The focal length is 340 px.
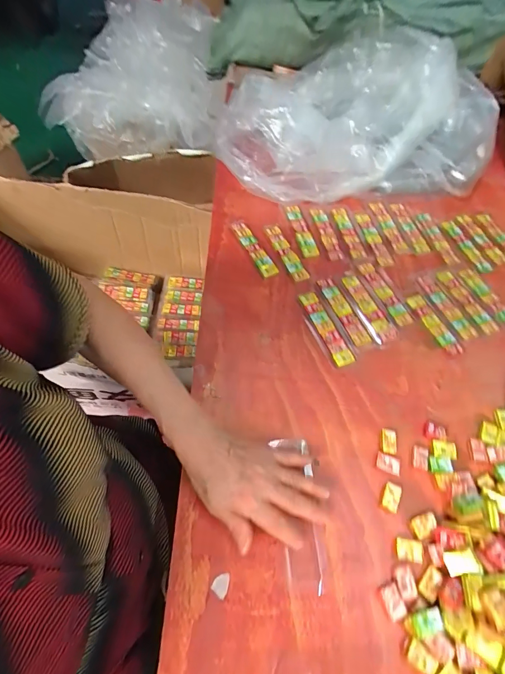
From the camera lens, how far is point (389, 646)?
0.302 meters

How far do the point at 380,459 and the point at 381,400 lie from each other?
0.235 feet

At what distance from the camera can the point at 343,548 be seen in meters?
0.337

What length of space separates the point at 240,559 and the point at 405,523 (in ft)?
0.566

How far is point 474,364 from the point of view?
46.6cm

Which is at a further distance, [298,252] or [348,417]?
[298,252]

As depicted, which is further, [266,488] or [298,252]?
[298,252]

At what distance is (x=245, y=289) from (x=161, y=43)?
124.1 cm

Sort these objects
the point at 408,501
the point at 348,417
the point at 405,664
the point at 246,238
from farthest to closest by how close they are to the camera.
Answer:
the point at 246,238
the point at 348,417
the point at 408,501
the point at 405,664

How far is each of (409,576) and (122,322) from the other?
1.243ft

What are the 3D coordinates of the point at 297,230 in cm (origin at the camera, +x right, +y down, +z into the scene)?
(7.6, -17.9, 57.3)

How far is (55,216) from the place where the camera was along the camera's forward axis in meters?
0.784

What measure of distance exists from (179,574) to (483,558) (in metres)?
0.292

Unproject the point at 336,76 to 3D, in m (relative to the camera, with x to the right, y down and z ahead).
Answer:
(0.150, -0.464, 0.607)

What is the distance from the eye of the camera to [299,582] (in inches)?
12.70

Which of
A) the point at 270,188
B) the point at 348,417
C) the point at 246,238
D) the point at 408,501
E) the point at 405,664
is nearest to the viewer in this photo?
the point at 405,664

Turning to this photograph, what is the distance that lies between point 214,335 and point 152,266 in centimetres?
46.5

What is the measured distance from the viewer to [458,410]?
1.409 ft

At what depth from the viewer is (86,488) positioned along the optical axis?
28.8cm

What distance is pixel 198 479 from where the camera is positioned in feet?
1.091

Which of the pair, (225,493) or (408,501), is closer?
(225,493)

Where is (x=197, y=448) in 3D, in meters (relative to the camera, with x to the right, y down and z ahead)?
(-0.054, 0.110, 0.336)

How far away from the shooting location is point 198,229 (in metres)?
0.752
